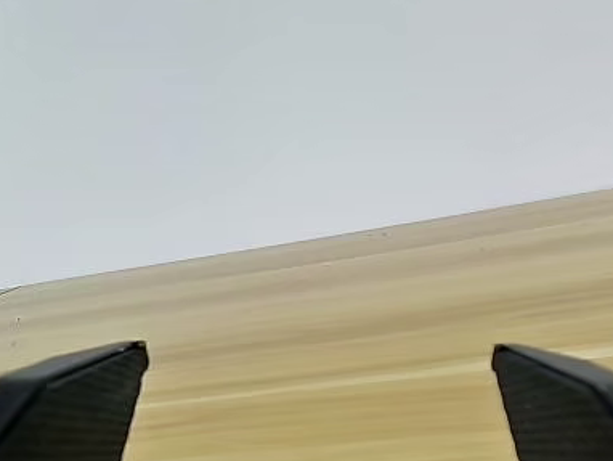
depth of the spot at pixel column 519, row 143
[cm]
~53.0cm

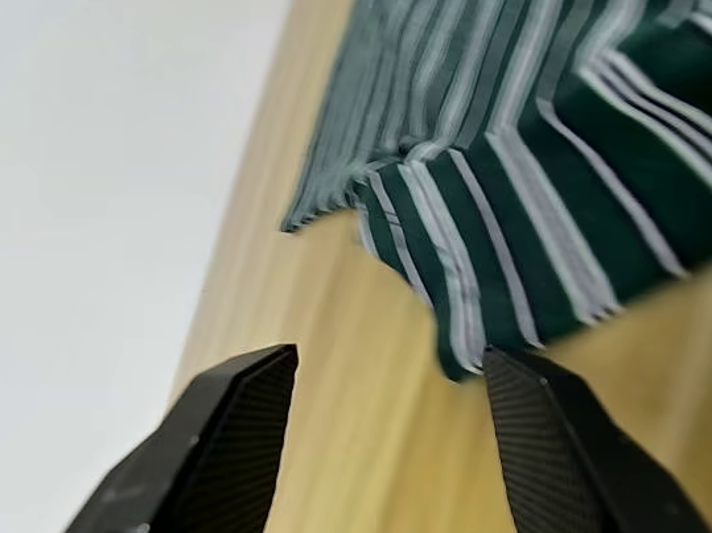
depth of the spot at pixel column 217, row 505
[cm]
~5.9cm

